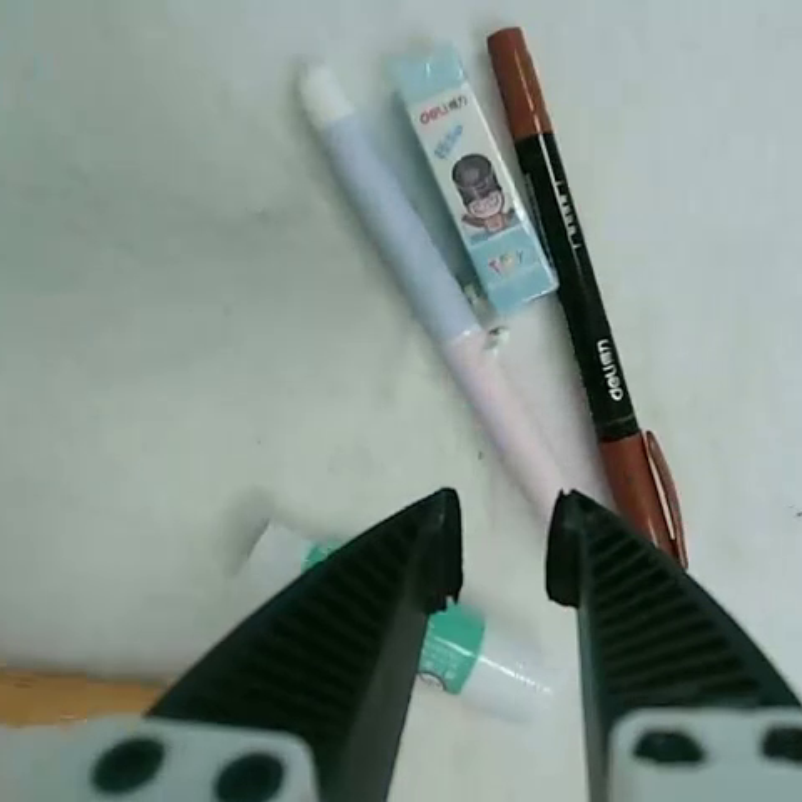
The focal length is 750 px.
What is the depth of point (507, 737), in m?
0.211
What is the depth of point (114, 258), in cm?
18.6
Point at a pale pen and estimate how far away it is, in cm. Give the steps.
Pixel: (413, 278)
Edges: (410, 303), (455, 277)
Span in the image = √((455 − 410)² + (303 − 277)²) = 52 px
Actual span ≈ 1.3 cm
Depth = focal length × actual span ÷ span in the image = 750 × 1.3 ÷ 52 = 18.8 cm
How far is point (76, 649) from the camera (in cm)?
20.2
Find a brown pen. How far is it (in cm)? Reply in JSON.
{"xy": [582, 284], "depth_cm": 18.4}
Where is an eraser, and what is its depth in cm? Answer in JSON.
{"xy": [473, 176], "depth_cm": 18.0}
